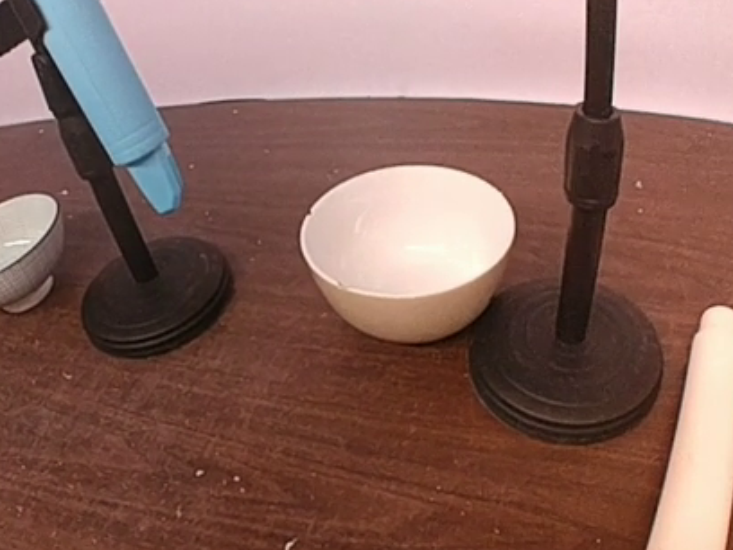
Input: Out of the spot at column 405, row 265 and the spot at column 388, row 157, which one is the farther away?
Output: The spot at column 388, row 157
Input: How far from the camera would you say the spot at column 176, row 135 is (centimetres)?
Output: 60 cm
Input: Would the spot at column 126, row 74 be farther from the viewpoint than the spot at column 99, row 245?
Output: No
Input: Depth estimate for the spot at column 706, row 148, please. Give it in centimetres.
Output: 48 cm
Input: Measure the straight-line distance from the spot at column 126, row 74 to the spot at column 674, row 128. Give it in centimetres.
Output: 47 cm
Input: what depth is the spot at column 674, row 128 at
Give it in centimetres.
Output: 51 cm
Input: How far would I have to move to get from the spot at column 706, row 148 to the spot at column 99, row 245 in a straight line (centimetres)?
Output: 53 cm
